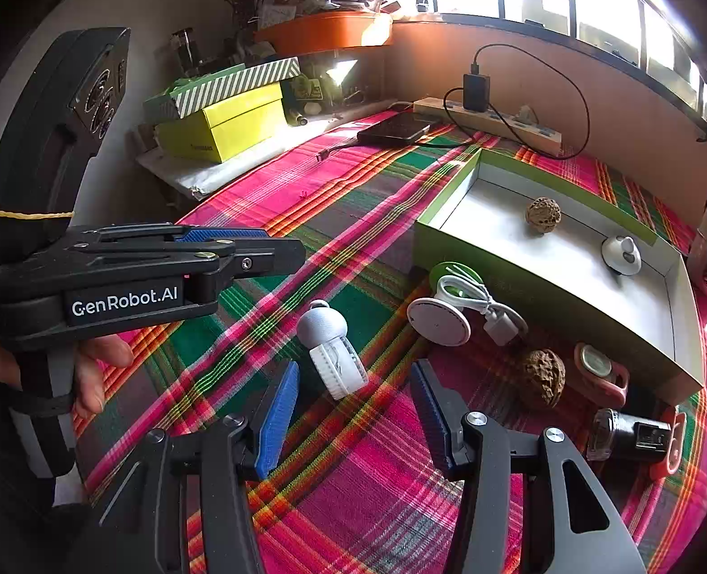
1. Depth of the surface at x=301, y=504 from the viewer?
9.6 centimeters
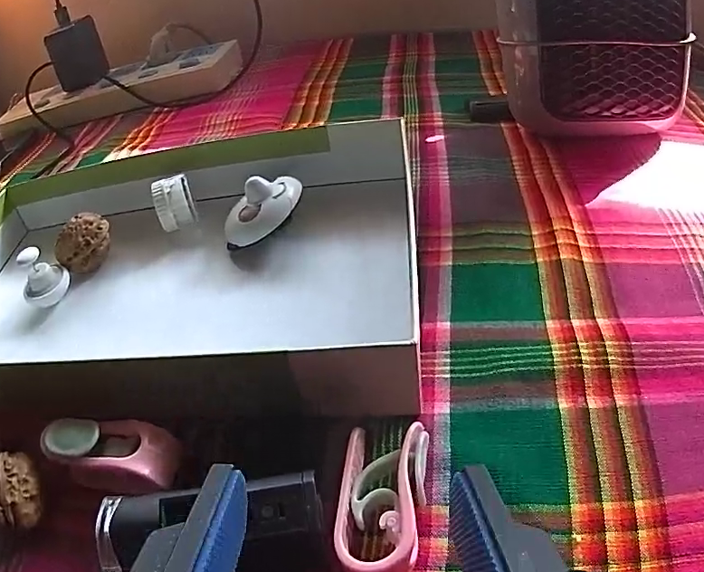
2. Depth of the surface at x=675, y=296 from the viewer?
20.4 centimeters
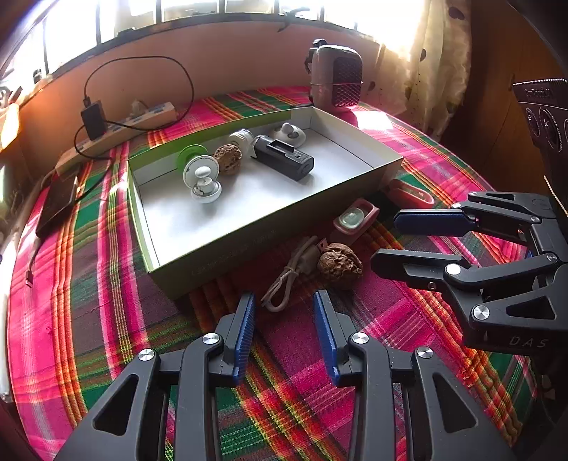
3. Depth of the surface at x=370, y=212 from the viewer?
15.4 centimeters
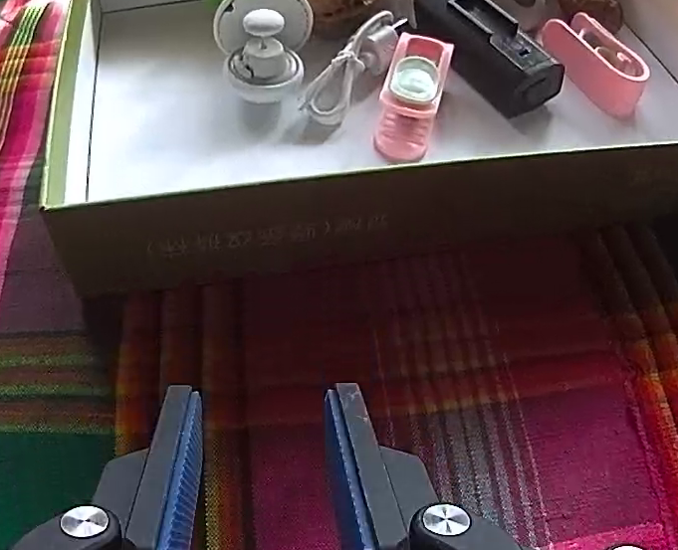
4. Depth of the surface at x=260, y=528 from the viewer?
12.2 centimeters
